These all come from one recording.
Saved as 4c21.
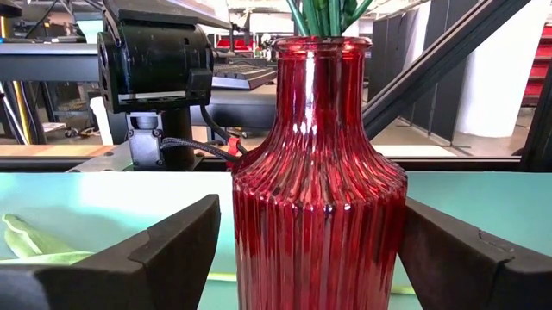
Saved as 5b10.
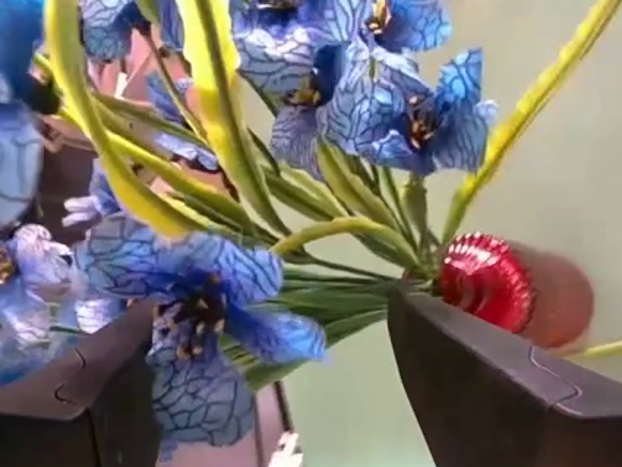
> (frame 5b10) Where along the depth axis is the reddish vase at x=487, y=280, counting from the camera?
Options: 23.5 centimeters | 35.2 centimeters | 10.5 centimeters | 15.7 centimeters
23.5 centimeters
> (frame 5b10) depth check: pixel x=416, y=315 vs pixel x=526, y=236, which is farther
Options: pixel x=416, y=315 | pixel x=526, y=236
pixel x=526, y=236
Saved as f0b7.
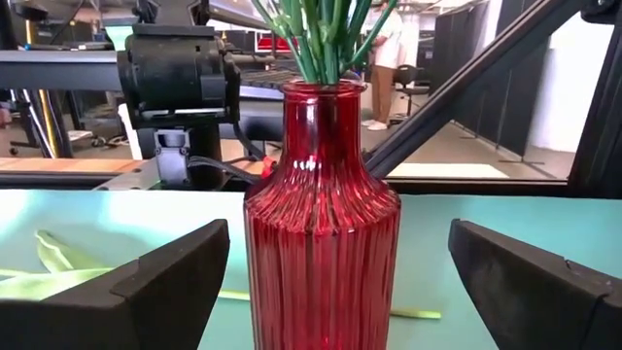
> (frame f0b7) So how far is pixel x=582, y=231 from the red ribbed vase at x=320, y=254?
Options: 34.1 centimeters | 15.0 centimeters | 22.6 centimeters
22.6 centimeters
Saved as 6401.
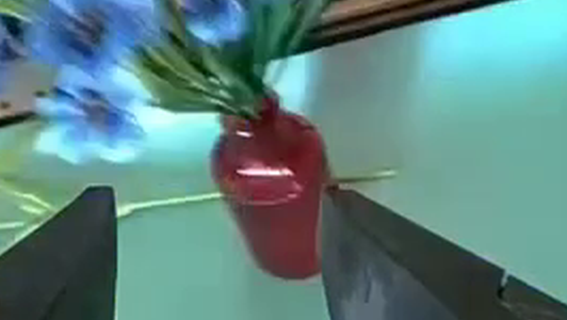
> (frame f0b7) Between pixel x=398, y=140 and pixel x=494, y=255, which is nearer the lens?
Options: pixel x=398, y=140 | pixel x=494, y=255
pixel x=494, y=255
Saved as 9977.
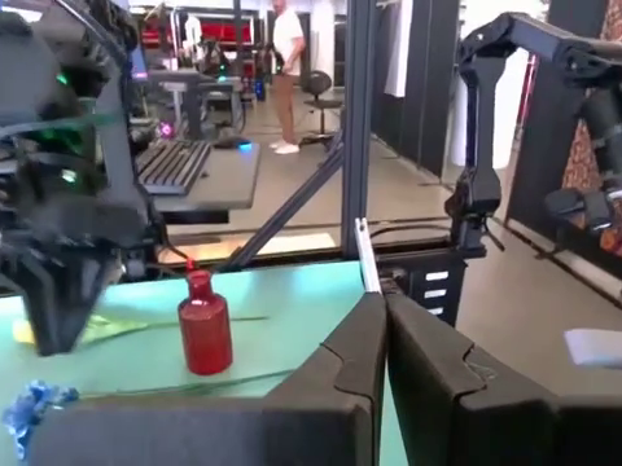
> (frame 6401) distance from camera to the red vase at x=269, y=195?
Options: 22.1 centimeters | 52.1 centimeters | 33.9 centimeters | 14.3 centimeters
33.9 centimeters
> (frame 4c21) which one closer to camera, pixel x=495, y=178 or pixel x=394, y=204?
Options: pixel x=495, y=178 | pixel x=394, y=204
pixel x=394, y=204
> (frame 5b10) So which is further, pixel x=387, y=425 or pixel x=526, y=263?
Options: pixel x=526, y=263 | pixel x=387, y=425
pixel x=387, y=425
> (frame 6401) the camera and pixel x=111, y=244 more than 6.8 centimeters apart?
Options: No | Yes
Yes
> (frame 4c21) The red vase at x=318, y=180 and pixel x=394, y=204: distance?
2.4 centimeters.
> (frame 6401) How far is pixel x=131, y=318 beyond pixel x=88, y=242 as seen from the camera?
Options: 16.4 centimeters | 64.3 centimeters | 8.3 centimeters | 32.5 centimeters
32.5 centimeters
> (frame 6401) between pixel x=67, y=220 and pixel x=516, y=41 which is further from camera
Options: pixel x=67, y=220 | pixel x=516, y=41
pixel x=516, y=41
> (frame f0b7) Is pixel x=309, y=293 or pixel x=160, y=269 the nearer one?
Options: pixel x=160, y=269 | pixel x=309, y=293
pixel x=160, y=269
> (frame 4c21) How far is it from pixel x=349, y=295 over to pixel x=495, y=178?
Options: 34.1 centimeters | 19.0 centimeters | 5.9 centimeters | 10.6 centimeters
19.0 centimeters
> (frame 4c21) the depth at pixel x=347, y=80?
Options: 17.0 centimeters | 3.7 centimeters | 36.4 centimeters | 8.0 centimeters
8.0 centimeters
